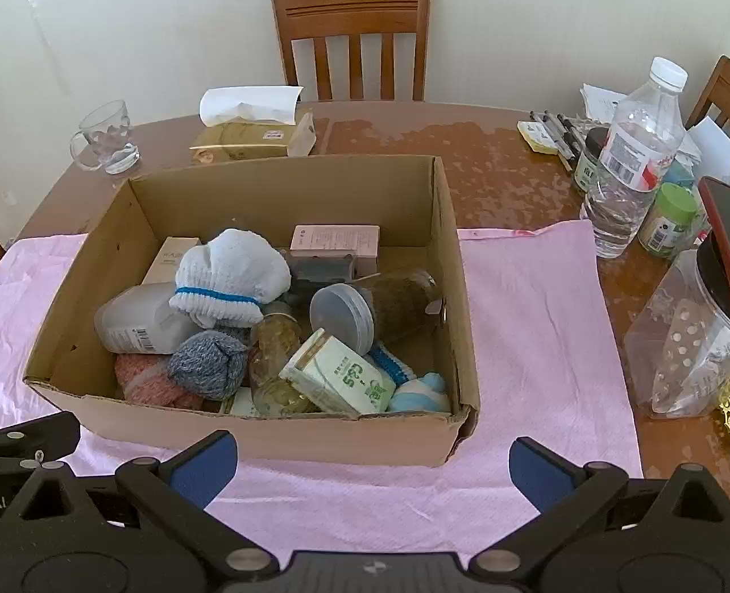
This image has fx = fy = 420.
Prompt: Along the viewing direction, how far away is the spot at pixel column 712, row 270? (Unit: inches) Tell me briefly.
Response: I'd say 8.2 inches.

Prompt: Please report how much more distance separates the camera from the spot at pixel column 161, row 418 than from the spot at pixel column 35, row 450. (Unit: inches) Tell me briefly.
Response: Just about 4.2 inches.

Prompt: Which has the larger distance to the camera, the spot at pixel column 417, row 265 or the spot at pixel column 71, row 365? Tell me briefly.
Response: I'd go with the spot at pixel column 417, row 265.

